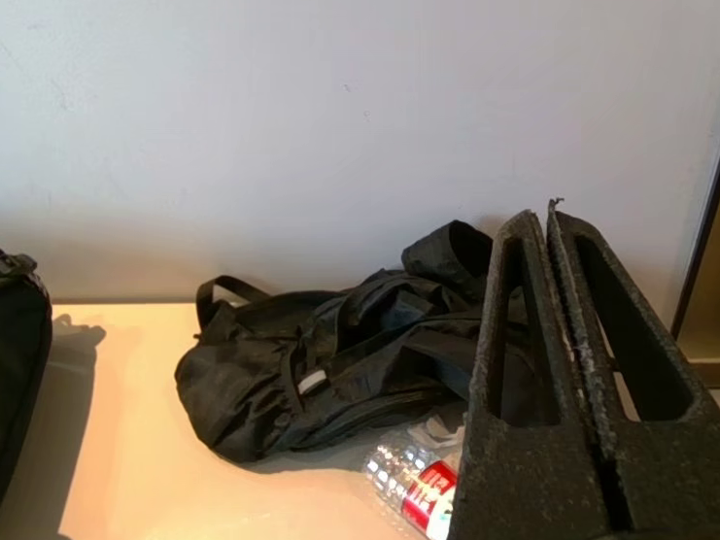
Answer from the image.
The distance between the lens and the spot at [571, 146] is 0.624 meters.
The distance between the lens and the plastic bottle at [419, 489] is 0.598 meters.
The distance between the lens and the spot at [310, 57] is 0.606 meters.
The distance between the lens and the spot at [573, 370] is 0.089 meters.
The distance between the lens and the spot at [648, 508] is 0.067 meters.
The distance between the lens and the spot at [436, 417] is 0.642 meters.
